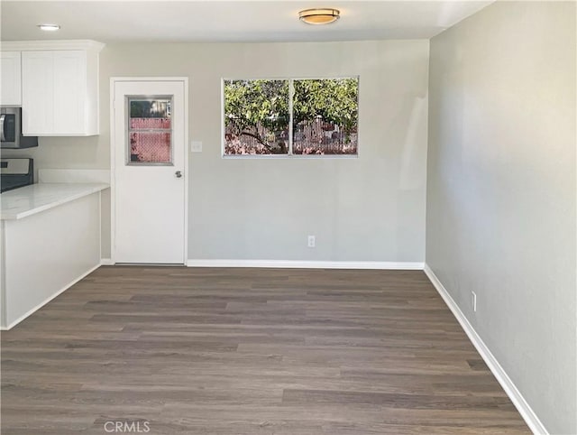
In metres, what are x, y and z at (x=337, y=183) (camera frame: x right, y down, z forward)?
(0.48, -0.33, 6.18)

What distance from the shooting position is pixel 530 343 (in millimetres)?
3059

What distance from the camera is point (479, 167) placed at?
13.4 feet

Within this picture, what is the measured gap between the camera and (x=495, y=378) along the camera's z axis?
11.6 ft

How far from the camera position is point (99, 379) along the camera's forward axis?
354 centimetres

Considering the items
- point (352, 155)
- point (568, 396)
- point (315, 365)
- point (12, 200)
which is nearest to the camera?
point (568, 396)

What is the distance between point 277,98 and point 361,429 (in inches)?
152

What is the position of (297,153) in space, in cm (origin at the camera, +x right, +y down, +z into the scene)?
(8, -63, 621)

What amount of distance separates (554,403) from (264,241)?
386cm

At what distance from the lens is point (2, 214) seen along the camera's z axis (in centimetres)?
426

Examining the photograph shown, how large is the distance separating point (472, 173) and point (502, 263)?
0.92 meters

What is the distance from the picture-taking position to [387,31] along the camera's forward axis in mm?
5258

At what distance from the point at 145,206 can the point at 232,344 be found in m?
2.58

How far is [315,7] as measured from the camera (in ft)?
13.8

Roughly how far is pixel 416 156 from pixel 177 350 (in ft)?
10.5

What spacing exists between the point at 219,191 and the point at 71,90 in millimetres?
1679

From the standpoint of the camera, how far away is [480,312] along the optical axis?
403 cm

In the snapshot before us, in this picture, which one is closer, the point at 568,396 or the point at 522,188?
the point at 568,396

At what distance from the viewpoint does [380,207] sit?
6.18m

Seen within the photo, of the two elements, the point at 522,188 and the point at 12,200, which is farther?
the point at 12,200

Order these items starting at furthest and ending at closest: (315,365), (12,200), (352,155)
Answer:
1. (352,155)
2. (12,200)
3. (315,365)

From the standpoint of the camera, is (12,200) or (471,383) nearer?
(471,383)

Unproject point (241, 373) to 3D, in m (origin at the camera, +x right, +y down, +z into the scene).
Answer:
(-0.27, 0.90, 3.64)
